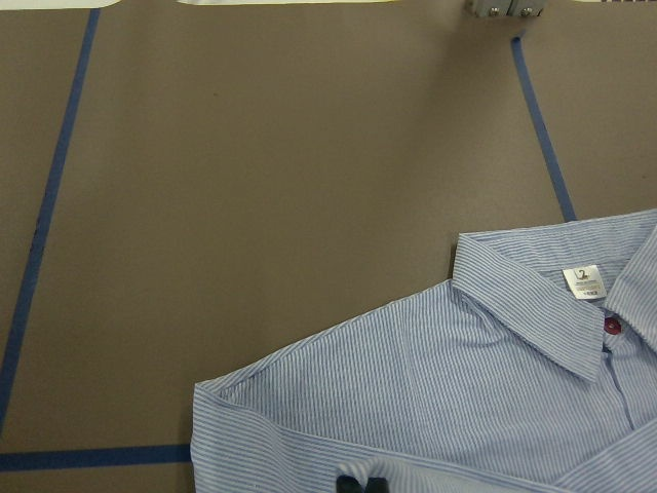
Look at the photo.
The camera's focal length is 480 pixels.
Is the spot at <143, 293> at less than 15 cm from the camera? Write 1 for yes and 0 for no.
0
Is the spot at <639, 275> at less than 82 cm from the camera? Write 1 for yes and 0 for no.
1
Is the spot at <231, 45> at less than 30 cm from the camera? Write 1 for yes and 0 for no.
0
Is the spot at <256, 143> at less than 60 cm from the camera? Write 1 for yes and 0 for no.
1
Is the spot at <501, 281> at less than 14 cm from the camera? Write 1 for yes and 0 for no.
0
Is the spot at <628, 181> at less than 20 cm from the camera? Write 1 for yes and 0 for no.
0
